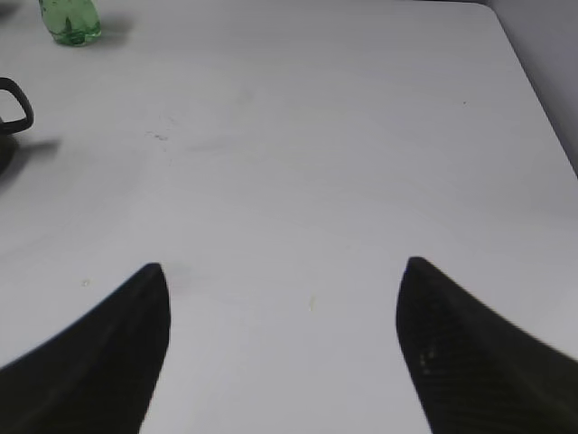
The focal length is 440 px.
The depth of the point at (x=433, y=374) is 10 centimeters.
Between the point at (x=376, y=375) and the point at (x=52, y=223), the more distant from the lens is the point at (x=52, y=223).
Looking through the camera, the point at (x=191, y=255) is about 36 centimeters away.
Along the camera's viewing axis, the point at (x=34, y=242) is 36 centimeters out.
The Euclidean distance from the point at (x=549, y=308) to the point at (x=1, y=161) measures 48 centimeters.
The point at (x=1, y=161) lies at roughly 40 centimeters from the camera.
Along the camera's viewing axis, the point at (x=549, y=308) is 34 centimeters out.
